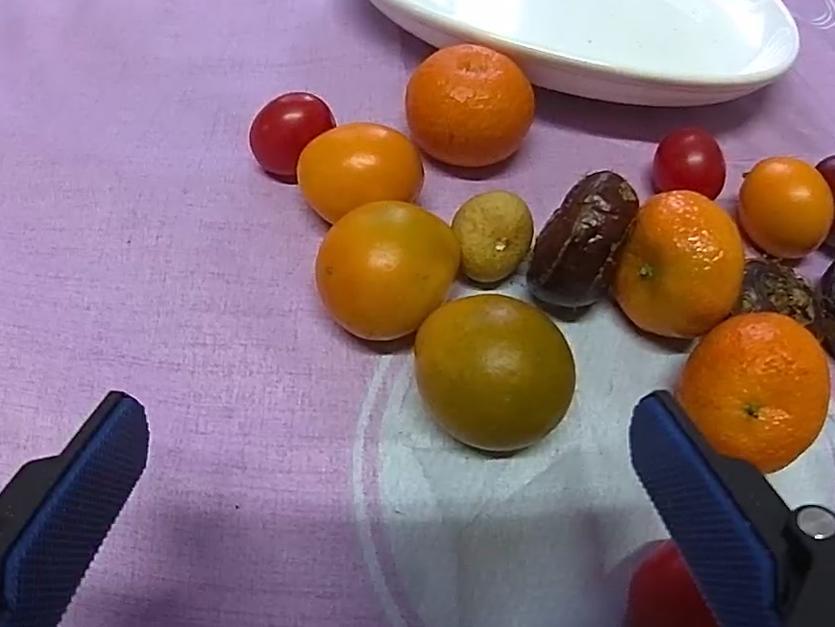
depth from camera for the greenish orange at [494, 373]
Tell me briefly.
From the viewpoint of this photo, the greenish orange at [494, 373] is 12.8 cm away.

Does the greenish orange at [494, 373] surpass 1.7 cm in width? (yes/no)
Yes.

